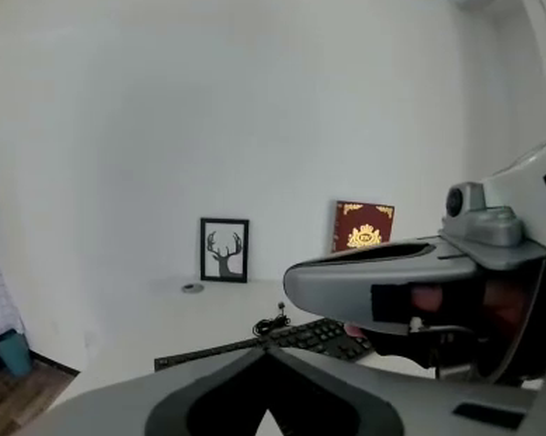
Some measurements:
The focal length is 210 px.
So is the keyboard near (292,338) further from the camera than 60 centimeters, would you say? (Y/N)
Answer:
N
Estimate depth: the spot at (159,133).
Answer:
Depth: 59.3 centimeters.
Checking: how far is the spot at (413,184) from my camera right now?
Answer:
About 63.2 centimeters.
What's the distance to the spot at (409,167) from the camera position?
Answer:
Roughly 62.5 centimeters.
I want to know how far the spot at (345,205) is from the camera.
Answer:
That's 59.4 centimeters.
Depth to the spot at (214,168), please.
Answer:
It's roughly 61.4 centimeters from the lens.
Distance, the spot at (240,282) to the keyboard near (292,338)?
Answer:
It comes to 31.5 centimeters.
